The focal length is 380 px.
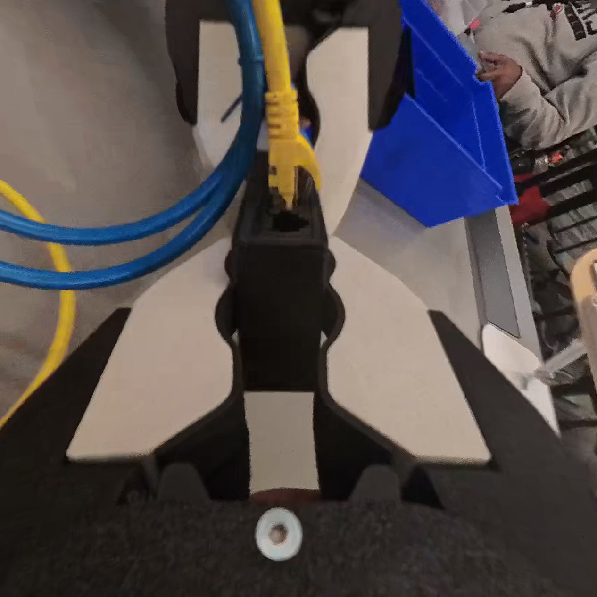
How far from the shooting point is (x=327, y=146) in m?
0.157

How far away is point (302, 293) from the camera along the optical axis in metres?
0.097

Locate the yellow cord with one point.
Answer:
[283, 142]

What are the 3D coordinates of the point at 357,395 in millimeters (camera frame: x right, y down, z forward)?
(11, 18, 75)

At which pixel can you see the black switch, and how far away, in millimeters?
[278, 308], 100 millimeters

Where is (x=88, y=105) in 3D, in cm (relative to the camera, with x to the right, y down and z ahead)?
(-13.8, -12.7, 23.4)

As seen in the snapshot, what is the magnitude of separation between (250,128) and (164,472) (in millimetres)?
85

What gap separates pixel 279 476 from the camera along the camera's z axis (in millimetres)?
256

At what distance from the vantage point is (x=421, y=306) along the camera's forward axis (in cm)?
9.7

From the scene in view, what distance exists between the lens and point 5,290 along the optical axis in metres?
0.183

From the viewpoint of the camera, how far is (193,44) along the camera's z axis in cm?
14.6

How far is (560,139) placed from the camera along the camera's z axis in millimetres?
1087

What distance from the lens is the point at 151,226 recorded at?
0.395ft

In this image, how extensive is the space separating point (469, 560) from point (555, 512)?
0.019 meters
